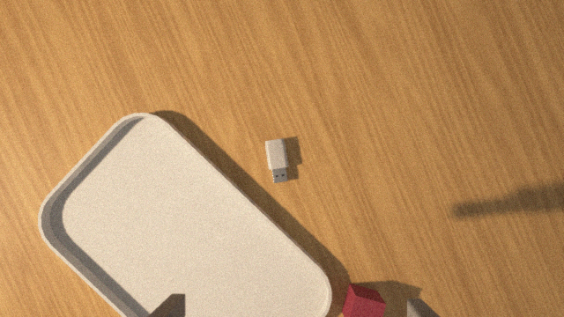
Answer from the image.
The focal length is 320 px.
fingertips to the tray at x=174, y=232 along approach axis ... 4.8 inches
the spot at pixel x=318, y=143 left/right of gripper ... Right
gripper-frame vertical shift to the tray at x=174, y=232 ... 0.3 inches up
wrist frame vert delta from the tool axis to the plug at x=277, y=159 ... 2.8 inches up
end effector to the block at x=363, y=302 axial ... 4.1 inches
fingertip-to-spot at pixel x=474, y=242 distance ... 8.1 inches
